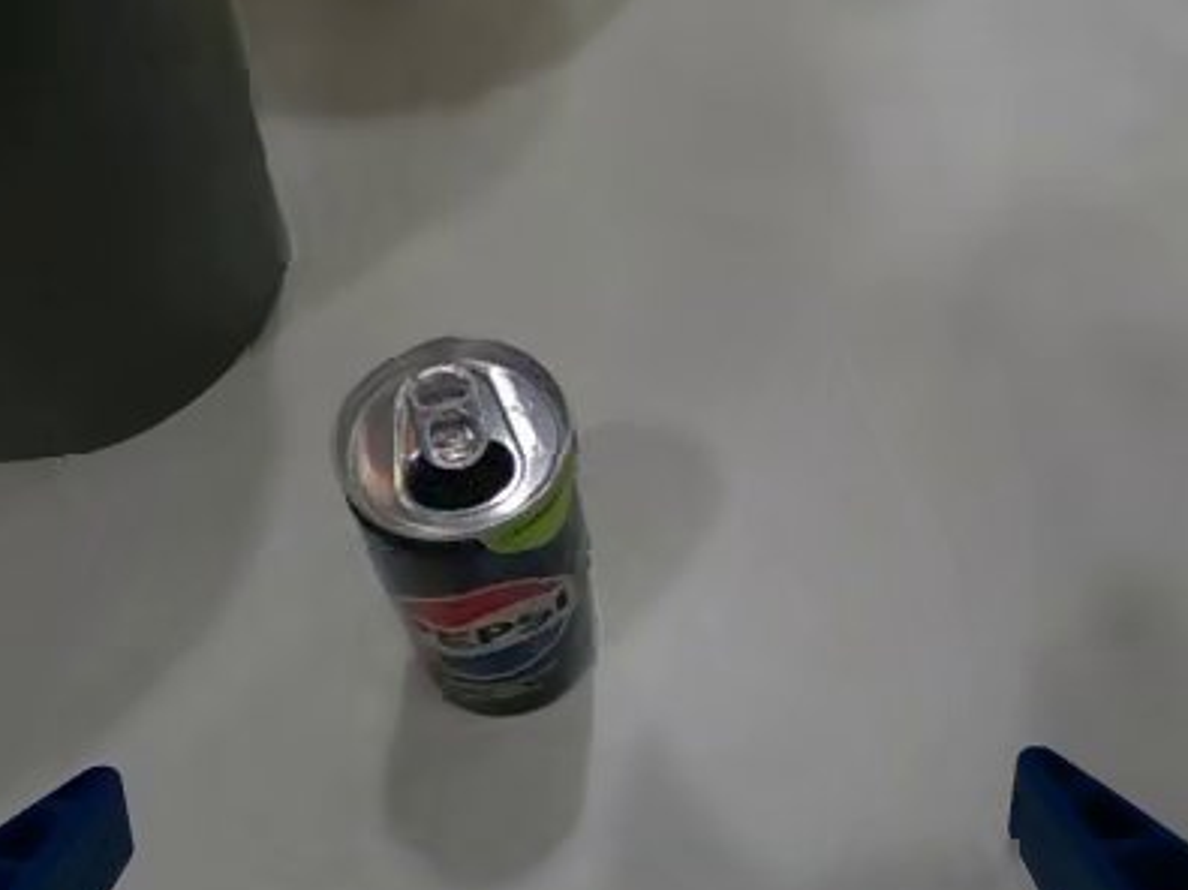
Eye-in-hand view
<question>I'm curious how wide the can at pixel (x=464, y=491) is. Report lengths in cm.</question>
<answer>I'd say 4.8 centimetres.</answer>
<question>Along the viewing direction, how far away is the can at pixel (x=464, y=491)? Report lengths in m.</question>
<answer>Roughly 0.249 metres from the viewpoint.</answer>
